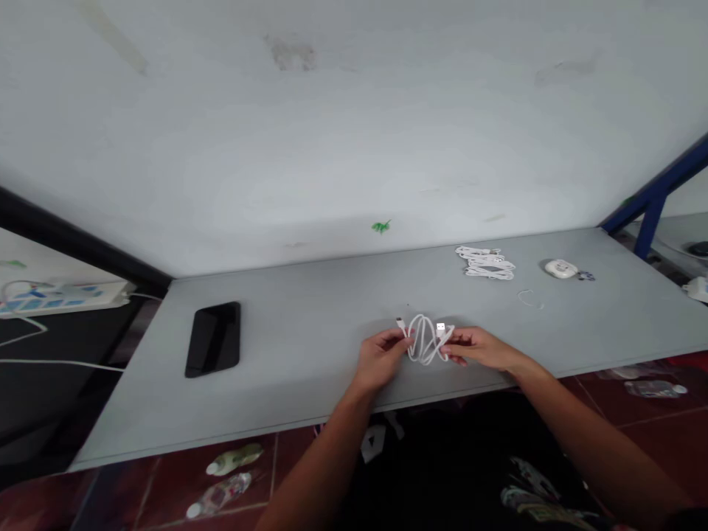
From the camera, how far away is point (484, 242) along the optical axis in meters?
0.55

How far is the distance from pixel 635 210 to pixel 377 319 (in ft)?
2.32

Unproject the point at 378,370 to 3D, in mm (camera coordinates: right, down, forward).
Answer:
(36, 197, 334)

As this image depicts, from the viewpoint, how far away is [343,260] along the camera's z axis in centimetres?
57.3

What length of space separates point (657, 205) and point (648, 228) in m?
0.07

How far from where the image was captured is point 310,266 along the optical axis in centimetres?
57.4

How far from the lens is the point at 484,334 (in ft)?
1.13

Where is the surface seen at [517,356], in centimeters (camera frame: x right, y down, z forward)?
(24.3, 17.9, 31.7)

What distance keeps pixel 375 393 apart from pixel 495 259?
1.405 ft

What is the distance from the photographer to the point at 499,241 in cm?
54.8

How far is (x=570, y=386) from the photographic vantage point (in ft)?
2.86

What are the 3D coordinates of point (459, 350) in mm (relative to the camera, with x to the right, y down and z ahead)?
(162, 172, 340)

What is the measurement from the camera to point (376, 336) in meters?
0.38

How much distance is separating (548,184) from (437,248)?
329 millimetres

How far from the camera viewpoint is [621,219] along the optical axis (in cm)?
49.9

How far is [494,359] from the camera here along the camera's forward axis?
1.054 ft

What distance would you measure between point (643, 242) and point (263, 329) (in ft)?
2.99
